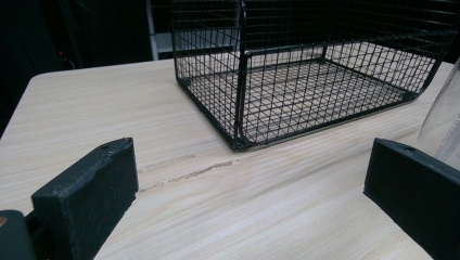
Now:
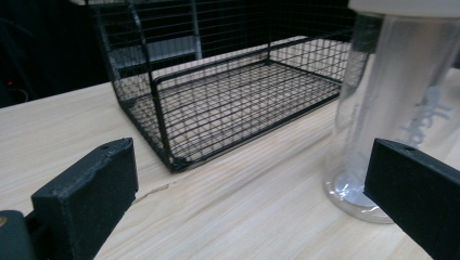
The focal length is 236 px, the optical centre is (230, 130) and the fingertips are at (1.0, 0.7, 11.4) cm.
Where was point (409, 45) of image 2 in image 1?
out of view
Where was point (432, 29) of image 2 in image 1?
out of view
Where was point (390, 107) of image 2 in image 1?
out of view
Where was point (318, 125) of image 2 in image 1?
[381, 128]
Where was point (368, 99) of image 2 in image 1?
out of view
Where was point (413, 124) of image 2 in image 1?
out of view
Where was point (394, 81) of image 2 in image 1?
out of view
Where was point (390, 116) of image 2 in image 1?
out of view
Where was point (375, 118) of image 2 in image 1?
out of view
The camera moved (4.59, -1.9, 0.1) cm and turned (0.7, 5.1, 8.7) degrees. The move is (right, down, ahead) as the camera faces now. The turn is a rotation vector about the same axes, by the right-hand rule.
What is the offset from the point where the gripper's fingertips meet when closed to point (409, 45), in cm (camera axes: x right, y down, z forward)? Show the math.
In image 1: out of view, so can't triangulate
Depth: about 11.4 cm
Right of the camera = (x - centre x) * depth / focal length = (409 - 230) * 11.4 / 236 = 8.6 cm
Down from the camera = (y - centre y) * depth / focal length = (45 - 130) * 11.4 / 236 = -4.1 cm
Offset = (right, down, depth) - fingertips = (8.6, -4.1, 11.4) - (1.0, 0.7, 11.4) = (7.6, -4.8, 0.0) cm
Would the fingertips close on that exact spot? no
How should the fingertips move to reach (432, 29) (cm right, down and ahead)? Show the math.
In image 1: out of view, so can't triangulate
Depth: about 10.6 cm
Right of the camera = (x - centre x) * depth / focal length = (432 - 230) * 10.6 / 236 = 9.1 cm
Down from the camera = (y - centre y) * depth / focal length = (29 - 130) * 10.6 / 236 = -4.5 cm
Offset = (right, down, depth) - fingertips = (9.1, -4.5, 10.6) - (1.0, 0.7, 11.4) = (8.1, -5.2, -0.8) cm
Would the fingertips close on that exact spot? no
